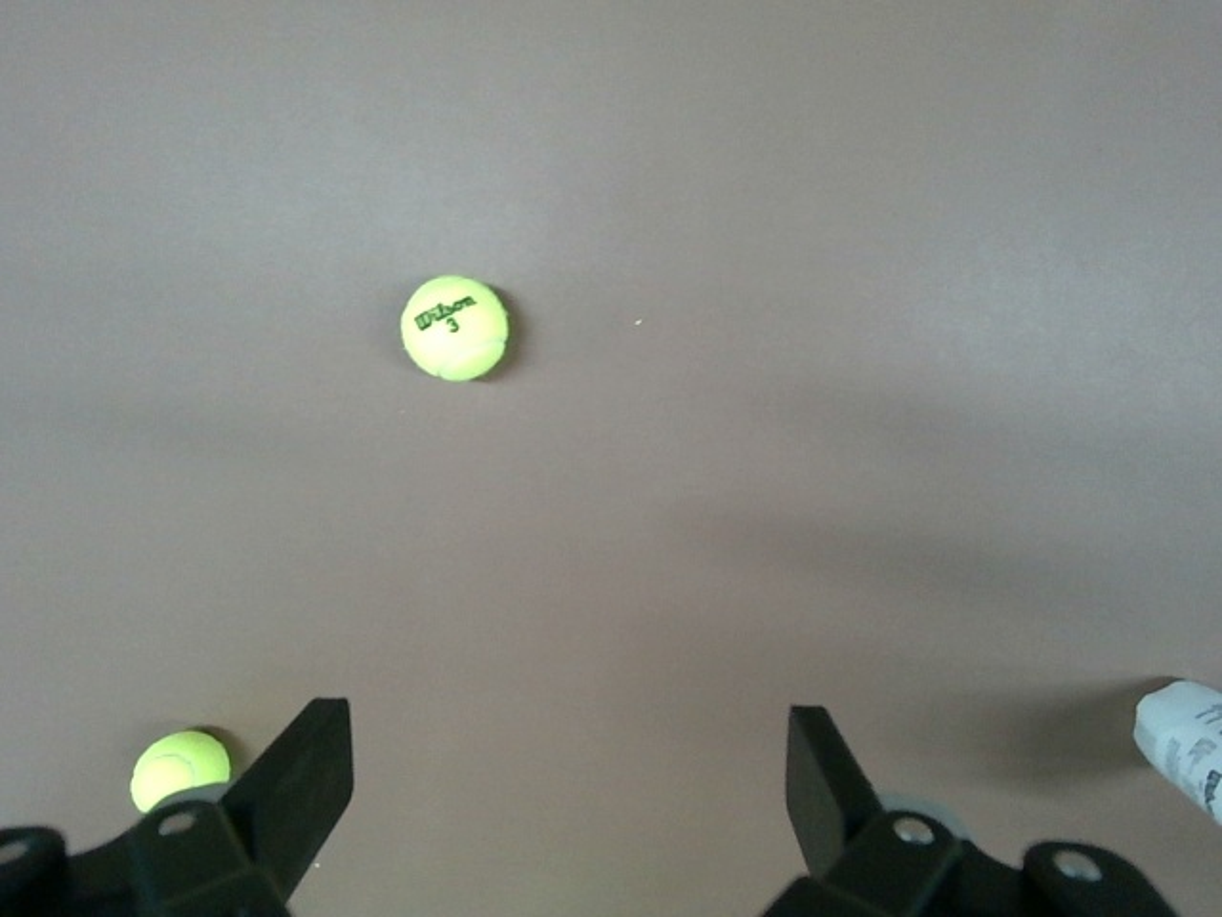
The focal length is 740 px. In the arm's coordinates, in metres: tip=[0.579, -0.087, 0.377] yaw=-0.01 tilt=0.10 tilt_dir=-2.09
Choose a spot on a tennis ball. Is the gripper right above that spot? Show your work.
Tennis ball: at (455, 323)
Going straight down, the gripper lands at: (628, 460)
Gap right in the image ≈ -0.105 m
Gap up in the image ≈ 0.100 m
Image right, in the arm's axes = (cos(yaw), sin(yaw)) = (cos(-0.01), sin(-0.01)) = (1.000, -0.010)
Image up, in the arm's axes = (-sin(yaw), cos(yaw)) = (0.010, 1.000)
Move = gap right × image right + gap up × image up = -0.105 × (1.000, -0.010) + 0.100 × (0.010, 1.000) = (-0.104, 0.101) m
Goal = tip + move = (0.579, -0.087) + (-0.104, 0.101) = (0.475, 0.014) m
Distance to move = √((-0.104)² + 0.101²) = 0.145 m
Lined up (within 0.02 m)? 0.145 ≥ 0.02, so no
